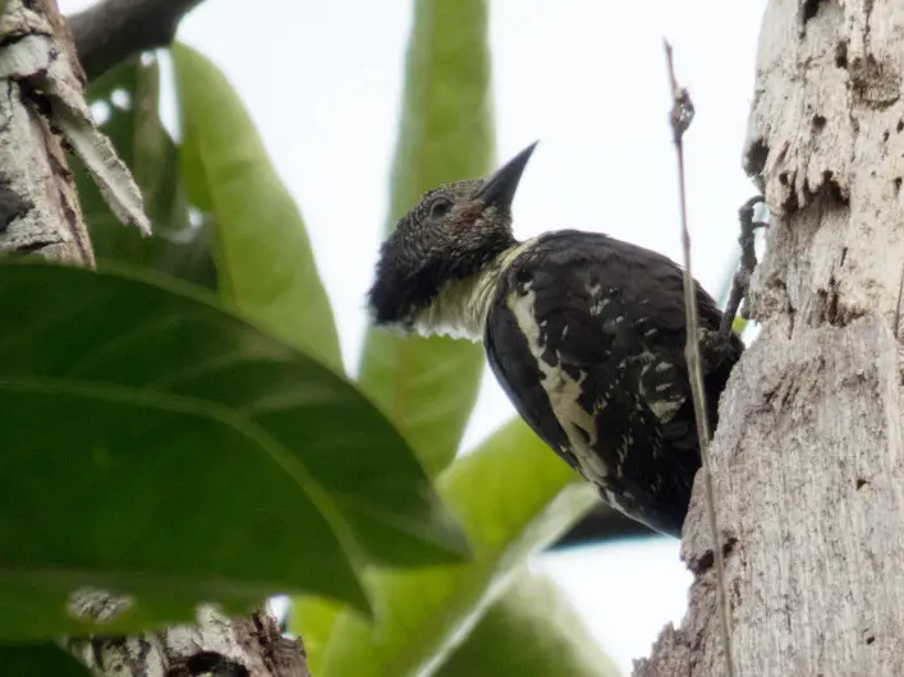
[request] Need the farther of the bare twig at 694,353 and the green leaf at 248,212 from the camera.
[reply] the green leaf
